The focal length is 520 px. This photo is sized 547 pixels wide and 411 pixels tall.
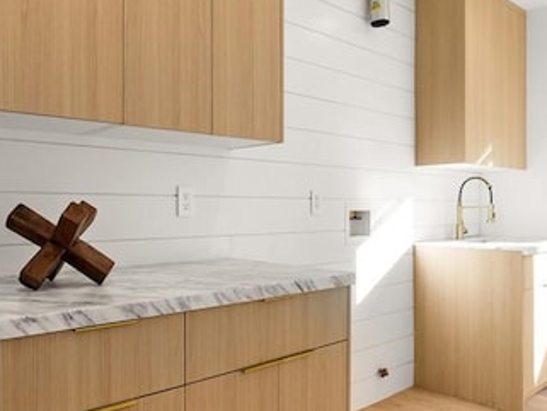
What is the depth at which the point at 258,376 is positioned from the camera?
1540 millimetres

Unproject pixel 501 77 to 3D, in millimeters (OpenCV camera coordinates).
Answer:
(1436, -816, 3594)

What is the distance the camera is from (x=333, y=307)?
1.81m

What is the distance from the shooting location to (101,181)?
1823mm

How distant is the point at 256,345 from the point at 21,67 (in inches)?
40.0

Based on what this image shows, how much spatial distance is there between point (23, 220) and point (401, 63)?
8.54 ft

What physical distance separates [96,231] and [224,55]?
770 millimetres

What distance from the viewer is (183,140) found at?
6.54 ft

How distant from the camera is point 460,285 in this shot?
3.21 m

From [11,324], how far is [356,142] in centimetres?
231

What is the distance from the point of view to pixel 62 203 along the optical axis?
1712mm

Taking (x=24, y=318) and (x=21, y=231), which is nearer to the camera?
(x=24, y=318)

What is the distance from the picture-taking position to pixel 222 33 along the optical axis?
6.03 feet

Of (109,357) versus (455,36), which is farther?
(455,36)

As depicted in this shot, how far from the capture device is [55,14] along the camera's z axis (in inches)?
54.6

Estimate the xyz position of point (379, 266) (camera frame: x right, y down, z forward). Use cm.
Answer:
(59, 36, 312)

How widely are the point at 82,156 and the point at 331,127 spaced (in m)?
1.47

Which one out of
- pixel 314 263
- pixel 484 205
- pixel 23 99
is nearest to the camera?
pixel 23 99

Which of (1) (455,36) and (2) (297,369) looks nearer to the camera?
(2) (297,369)

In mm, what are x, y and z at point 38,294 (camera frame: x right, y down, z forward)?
(-617, 232, 1301)

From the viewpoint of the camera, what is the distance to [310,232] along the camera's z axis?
2.71 m

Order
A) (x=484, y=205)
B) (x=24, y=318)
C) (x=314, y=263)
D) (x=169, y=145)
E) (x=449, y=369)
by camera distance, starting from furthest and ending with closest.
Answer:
(x=484, y=205), (x=449, y=369), (x=314, y=263), (x=169, y=145), (x=24, y=318)

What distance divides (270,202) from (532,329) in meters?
1.67
